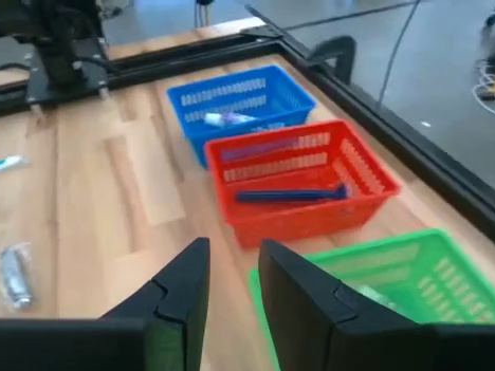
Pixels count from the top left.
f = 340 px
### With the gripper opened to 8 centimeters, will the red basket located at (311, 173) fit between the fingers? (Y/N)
N

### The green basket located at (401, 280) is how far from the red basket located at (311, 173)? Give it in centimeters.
approximately 14.5 centimeters

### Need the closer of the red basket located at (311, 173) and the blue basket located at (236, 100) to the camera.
the red basket

